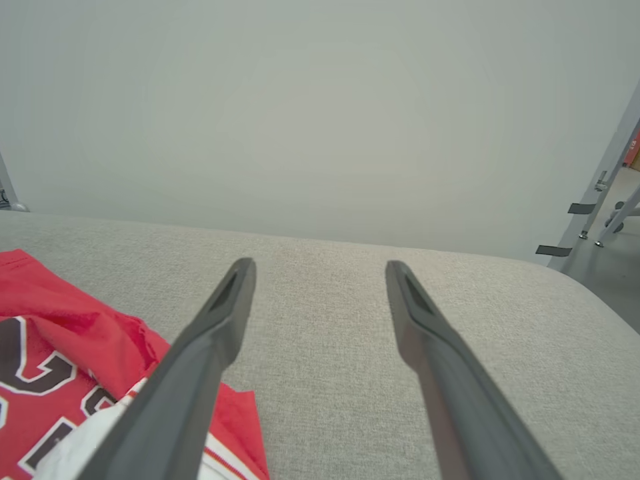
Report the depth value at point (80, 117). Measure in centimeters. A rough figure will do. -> 59 cm.
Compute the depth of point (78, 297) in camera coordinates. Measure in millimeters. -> 264 mm.
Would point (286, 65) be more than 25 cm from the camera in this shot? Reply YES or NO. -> YES.
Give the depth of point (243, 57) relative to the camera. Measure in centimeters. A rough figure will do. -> 52 cm.
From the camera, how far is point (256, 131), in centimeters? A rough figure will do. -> 58 cm.
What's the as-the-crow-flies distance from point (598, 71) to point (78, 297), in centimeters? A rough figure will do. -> 74 cm.
